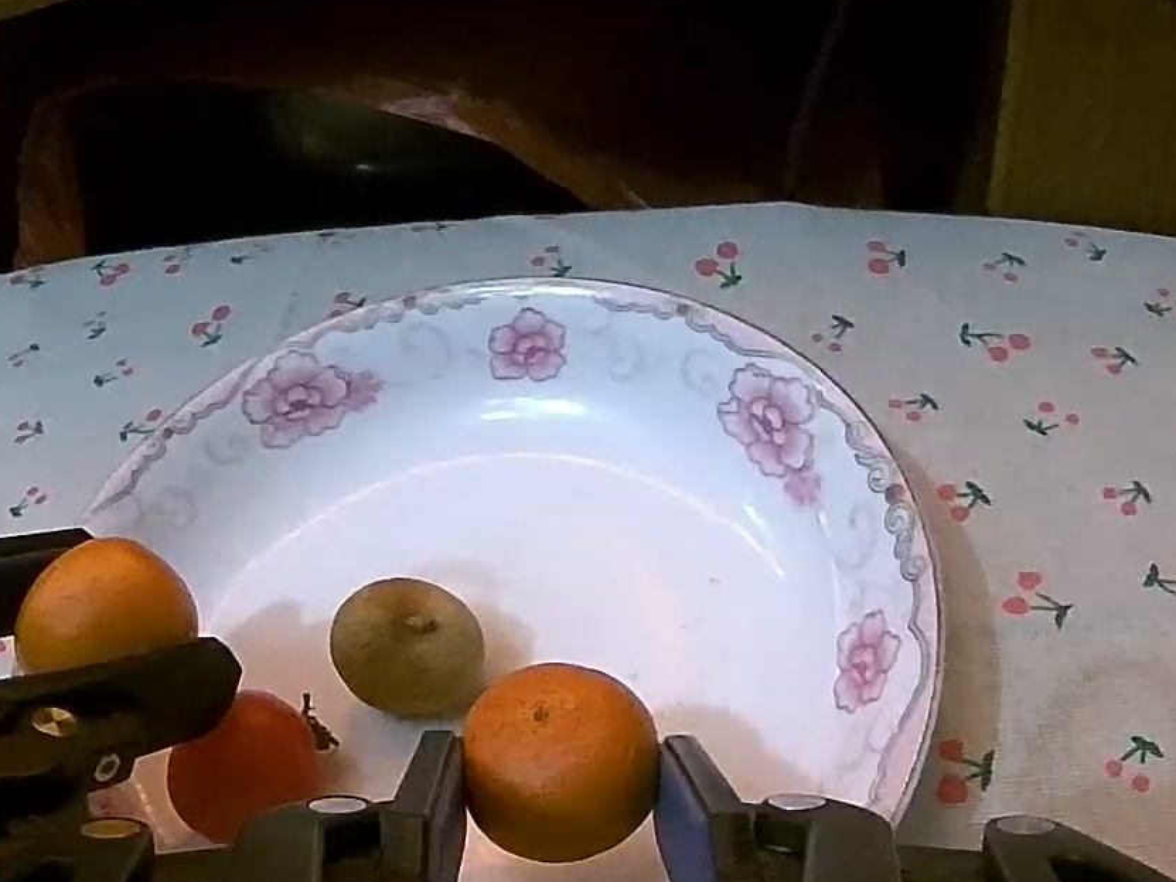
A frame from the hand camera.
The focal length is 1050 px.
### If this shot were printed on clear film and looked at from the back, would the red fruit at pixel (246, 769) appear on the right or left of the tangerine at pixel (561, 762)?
Right.

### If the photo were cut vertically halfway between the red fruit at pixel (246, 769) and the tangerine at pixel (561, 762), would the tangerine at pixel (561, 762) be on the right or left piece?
Right.

